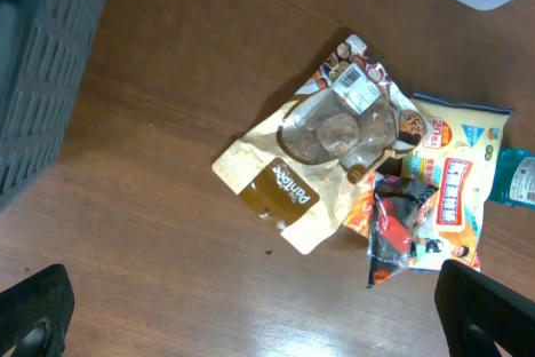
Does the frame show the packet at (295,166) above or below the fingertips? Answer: The packet at (295,166) appears above the fingertips in the frame.
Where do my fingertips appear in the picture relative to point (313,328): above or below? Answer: The fingertips appear above point (313,328) in the picture.
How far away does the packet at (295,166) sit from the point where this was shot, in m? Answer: Roughly 0.418 metres.
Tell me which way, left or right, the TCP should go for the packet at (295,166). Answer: For the packet at (295,166), it's right.
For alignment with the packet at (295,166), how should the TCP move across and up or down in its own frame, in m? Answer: Move 0.042 metres right and 0.126 metres down.
